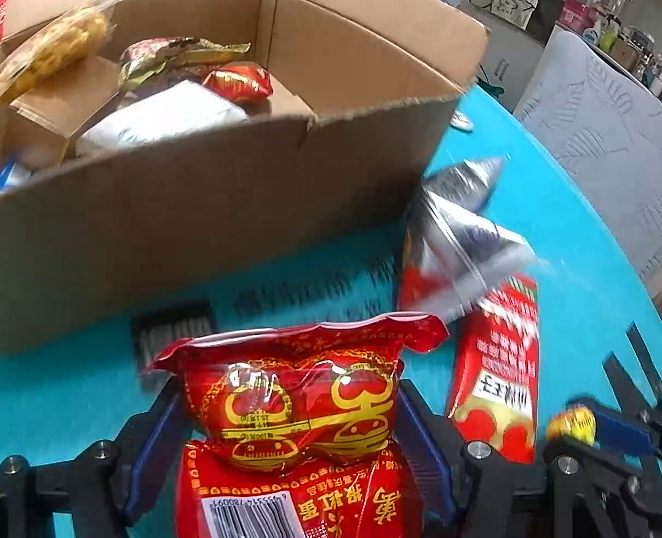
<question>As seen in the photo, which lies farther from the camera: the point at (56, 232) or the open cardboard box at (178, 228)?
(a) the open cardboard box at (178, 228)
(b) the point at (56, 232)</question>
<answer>(a)</answer>
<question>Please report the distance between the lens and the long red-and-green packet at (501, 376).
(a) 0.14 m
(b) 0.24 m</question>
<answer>(a)</answer>
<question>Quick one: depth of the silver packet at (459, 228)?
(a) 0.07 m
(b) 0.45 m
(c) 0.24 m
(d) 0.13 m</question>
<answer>(d)</answer>
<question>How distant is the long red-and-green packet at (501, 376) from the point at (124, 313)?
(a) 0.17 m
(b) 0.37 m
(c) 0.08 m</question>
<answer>(a)</answer>
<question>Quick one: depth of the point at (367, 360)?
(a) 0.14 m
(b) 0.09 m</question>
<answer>(b)</answer>
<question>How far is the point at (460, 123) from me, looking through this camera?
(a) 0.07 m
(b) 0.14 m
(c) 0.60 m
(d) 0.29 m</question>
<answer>(d)</answer>
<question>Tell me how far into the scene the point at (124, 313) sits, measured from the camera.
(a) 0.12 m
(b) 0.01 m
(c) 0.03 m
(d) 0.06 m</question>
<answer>(a)</answer>
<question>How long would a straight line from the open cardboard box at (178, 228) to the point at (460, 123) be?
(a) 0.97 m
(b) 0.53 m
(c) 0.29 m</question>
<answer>(c)</answer>
